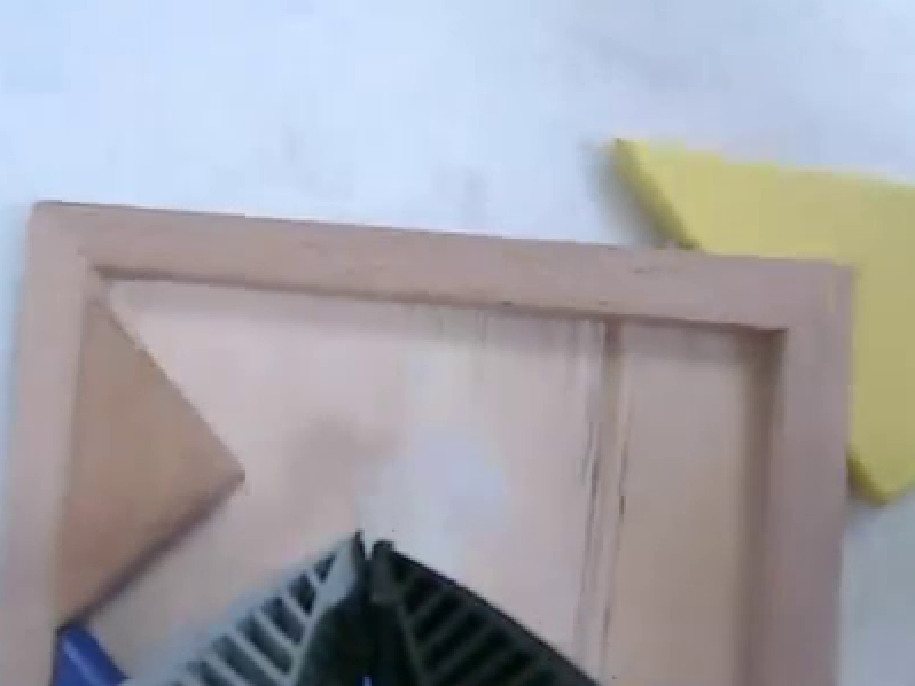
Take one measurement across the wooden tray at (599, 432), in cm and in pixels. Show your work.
Physical span ~ 13.2 cm
Edges: (7, 506), (837, 566)
Span in pixels = sqrt((837 - 7)**2 + (566 - 506)**2) = 832 px
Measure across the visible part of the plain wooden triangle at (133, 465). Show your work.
Physical span ~ 2.8 cm
Edges: (72, 459), (241, 477)
Span in pixels = sqrt((241 - 72)**2 + (477 - 459)**2) = 170 px
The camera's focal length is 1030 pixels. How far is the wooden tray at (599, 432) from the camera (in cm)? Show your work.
Depth = focal length * physical span / span in pixels = 1030 * 13.2 / 832 = 16.3 cm
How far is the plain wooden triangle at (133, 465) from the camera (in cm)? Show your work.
Depth = focal length * physical span / span in pixels = 1030 * 2.8 / 170 = 17.0 cm
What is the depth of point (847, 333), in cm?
16.1
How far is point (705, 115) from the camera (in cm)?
17.2
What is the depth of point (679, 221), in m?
0.17
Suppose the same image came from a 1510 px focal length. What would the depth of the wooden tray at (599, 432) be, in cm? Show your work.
Depth = focal length * physical span / span in pixels = 1510 * 13.2 / 832 = 24.0 cm
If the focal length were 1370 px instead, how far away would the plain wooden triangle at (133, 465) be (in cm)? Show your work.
Depth = focal length * physical span / span in pixels = 1370 * 2.8 / 170 = 22.6 cm
